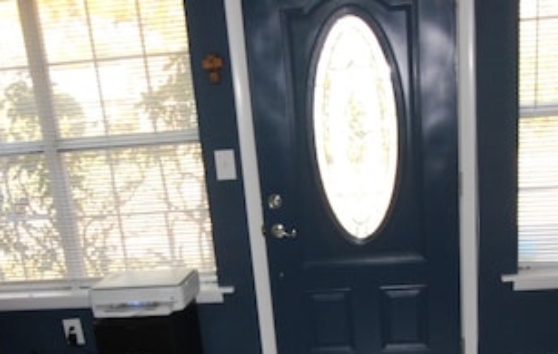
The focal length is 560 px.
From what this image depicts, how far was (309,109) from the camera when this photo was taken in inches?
103

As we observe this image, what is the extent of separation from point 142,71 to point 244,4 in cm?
56

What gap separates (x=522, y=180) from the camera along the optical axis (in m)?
2.62

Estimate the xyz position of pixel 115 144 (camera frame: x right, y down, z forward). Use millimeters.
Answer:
(-800, -158, 2678)

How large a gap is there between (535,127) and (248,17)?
135 centimetres

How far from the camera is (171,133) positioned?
2.66 m

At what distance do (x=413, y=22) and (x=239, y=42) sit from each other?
76 cm

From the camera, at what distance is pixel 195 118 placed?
265 centimetres

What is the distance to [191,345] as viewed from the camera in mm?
2598

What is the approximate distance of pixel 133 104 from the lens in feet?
8.67

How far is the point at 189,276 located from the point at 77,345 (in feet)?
2.68

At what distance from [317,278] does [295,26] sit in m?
1.19

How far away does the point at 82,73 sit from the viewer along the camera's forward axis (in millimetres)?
2627

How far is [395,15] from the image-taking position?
2.54 m

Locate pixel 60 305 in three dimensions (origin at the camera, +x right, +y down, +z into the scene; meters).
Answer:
(-1.13, 0.66, 2.80)

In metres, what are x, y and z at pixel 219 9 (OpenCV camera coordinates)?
(-0.28, -0.75, 2.53)

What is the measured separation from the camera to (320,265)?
2734 millimetres

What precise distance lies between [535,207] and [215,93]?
5.02 feet
